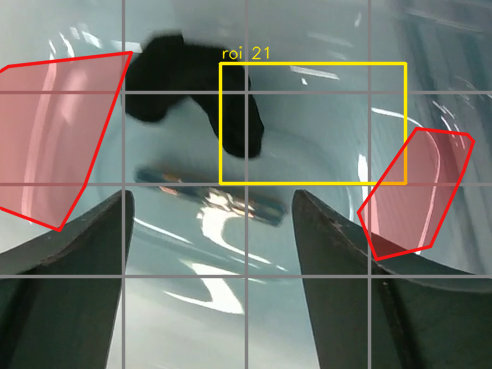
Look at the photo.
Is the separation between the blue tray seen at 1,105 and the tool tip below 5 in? no
